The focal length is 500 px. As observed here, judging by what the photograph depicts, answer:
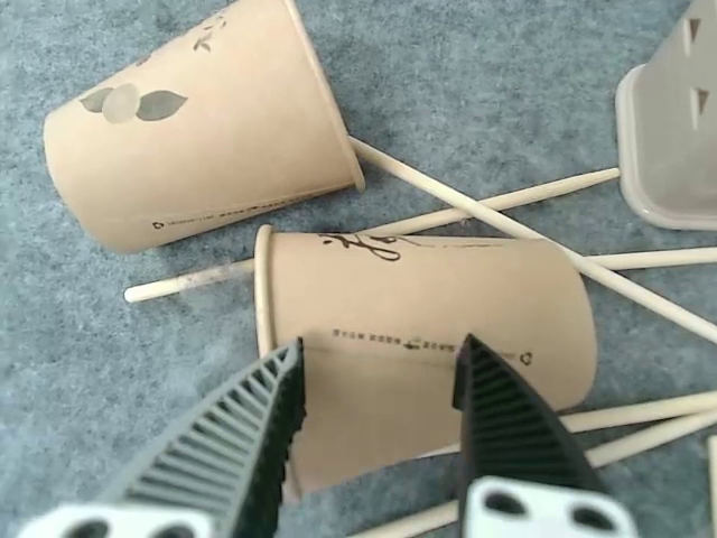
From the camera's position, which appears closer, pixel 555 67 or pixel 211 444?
pixel 211 444

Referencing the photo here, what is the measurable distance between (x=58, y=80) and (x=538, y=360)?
210 mm

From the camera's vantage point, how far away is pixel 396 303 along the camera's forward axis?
0.448ft

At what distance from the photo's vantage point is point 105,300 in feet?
0.604

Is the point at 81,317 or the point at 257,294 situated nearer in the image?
the point at 257,294

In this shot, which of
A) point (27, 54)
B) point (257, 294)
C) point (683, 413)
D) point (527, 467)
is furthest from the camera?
point (27, 54)

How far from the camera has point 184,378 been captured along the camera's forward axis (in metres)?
0.177

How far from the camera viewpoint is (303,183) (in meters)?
0.162

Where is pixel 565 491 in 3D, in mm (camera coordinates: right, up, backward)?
(32, -34, -77)

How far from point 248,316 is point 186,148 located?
62 millimetres

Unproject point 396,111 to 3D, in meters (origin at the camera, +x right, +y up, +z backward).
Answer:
(0.015, 0.062, -0.198)

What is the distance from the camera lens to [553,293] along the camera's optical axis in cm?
14.3

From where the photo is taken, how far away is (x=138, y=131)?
0.495 feet

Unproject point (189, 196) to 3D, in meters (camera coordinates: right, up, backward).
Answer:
(-0.052, 0.023, -0.159)

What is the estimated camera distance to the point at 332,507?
6.59 inches

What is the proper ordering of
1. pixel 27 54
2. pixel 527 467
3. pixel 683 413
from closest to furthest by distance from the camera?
pixel 527 467 → pixel 683 413 → pixel 27 54

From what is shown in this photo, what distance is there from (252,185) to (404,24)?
103mm

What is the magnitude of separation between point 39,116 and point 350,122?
0.406 ft

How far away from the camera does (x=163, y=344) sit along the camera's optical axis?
0.590ft

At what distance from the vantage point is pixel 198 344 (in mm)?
179

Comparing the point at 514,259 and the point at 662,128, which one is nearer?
the point at 514,259

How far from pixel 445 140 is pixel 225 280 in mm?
99

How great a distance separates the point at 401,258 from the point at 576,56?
4.93 inches
